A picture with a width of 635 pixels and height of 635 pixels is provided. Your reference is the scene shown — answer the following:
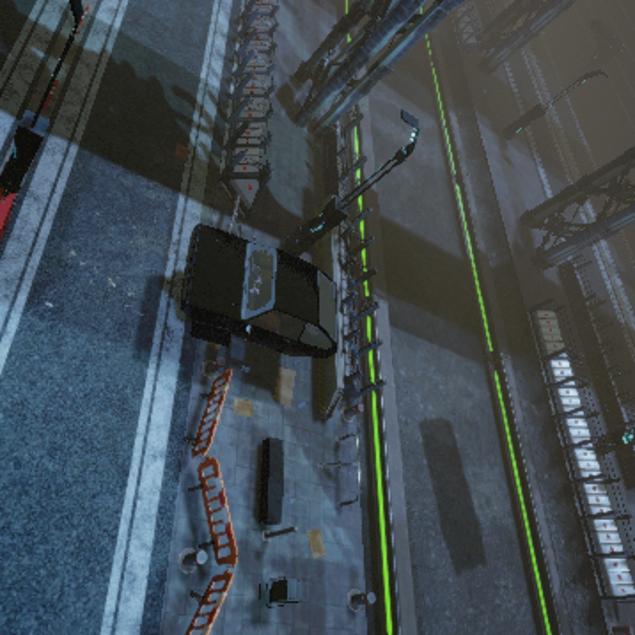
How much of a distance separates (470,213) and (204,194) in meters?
15.0

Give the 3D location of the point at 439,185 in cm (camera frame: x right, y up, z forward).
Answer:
(578, 646, 2735)

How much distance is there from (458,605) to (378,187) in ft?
50.1

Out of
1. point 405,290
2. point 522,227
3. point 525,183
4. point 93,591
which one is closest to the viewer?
point 93,591

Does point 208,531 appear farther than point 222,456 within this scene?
No

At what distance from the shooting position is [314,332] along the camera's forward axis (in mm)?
13315

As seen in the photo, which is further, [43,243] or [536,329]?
[536,329]

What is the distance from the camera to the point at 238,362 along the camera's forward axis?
14.0 meters

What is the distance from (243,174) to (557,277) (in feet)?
61.4

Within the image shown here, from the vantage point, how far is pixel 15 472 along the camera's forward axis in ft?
32.4

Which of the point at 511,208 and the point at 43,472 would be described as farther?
the point at 511,208

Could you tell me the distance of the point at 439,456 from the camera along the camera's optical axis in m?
19.0

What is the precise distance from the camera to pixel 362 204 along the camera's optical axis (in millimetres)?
21917

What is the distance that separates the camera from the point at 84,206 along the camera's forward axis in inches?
509

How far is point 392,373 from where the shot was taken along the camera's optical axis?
18.2m

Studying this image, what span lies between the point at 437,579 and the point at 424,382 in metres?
6.13

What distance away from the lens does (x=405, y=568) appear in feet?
50.0

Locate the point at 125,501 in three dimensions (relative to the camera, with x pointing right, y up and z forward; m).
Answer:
(-3.71, -3.47, 10.94)

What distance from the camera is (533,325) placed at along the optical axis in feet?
80.6

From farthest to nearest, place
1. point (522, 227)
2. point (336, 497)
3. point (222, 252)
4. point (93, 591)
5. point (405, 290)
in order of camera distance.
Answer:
point (522, 227) → point (405, 290) → point (336, 497) → point (222, 252) → point (93, 591)

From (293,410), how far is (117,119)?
904 cm

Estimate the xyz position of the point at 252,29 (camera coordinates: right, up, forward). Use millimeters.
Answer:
(-2405, 10671, 20047)

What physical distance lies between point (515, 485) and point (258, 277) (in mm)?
13094
